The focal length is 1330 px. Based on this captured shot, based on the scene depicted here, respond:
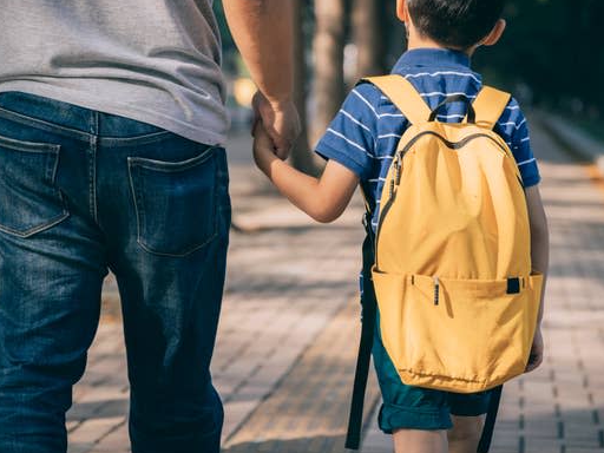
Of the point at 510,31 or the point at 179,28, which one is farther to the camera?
the point at 510,31

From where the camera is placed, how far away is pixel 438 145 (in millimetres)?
2861

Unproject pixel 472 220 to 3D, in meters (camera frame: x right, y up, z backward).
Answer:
(0.36, 0.01, -2.82)

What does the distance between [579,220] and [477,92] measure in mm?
10404

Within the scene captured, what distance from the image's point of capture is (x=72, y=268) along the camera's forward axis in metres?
2.73

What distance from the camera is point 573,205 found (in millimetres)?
14727

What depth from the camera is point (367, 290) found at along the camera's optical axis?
3.12 metres

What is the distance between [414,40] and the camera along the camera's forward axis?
3.15m

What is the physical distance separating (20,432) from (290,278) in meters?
6.17

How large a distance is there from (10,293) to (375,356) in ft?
2.88

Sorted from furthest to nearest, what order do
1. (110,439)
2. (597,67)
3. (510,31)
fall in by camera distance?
(510,31) → (597,67) → (110,439)

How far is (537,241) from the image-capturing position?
3.13 meters

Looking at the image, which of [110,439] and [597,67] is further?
[597,67]

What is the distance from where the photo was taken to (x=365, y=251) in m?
3.12

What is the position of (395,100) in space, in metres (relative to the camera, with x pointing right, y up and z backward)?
(0.21, 0.28, -2.98)

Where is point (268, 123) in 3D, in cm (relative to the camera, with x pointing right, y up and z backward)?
(-7, 23, -296)

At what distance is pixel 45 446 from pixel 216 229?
57cm

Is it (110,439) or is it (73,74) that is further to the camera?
(110,439)

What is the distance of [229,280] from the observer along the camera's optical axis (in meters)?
8.76

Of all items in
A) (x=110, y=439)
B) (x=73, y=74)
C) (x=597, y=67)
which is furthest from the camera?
(x=597, y=67)

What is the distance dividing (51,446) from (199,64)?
33.4 inches

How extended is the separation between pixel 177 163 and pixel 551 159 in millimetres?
22561

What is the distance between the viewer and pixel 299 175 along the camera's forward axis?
3083 mm
